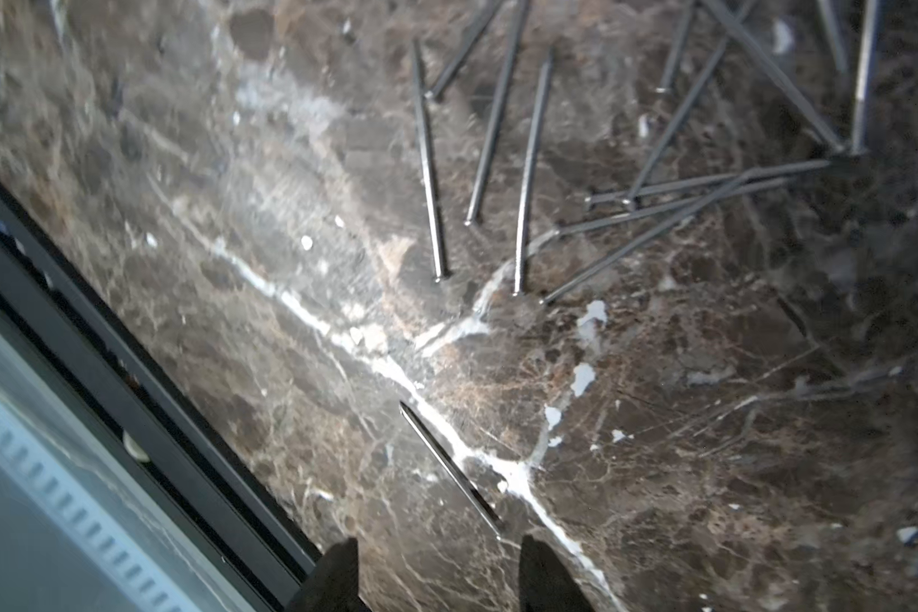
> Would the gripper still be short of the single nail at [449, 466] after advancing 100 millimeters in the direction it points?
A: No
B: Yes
A
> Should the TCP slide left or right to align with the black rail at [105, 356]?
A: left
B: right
A
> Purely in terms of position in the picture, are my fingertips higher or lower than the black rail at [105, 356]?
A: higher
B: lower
B
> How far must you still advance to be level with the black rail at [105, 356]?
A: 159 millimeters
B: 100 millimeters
B
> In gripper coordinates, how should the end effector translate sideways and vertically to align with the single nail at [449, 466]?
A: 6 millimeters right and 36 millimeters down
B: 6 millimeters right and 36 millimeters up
A
